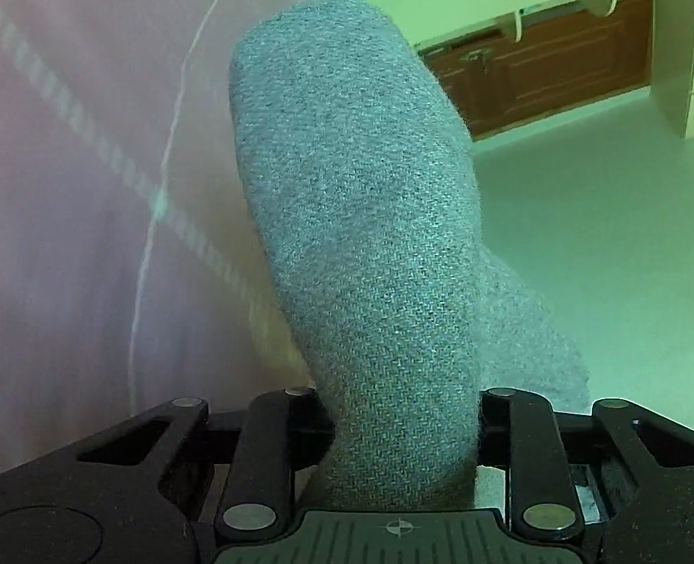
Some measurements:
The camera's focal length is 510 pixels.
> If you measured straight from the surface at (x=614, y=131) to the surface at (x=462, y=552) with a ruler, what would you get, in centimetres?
331.5
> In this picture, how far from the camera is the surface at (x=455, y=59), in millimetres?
2469
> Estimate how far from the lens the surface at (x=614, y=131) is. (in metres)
2.787
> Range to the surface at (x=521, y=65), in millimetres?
2529
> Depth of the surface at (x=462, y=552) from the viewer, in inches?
2.3
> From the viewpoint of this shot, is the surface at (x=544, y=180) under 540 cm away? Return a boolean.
true
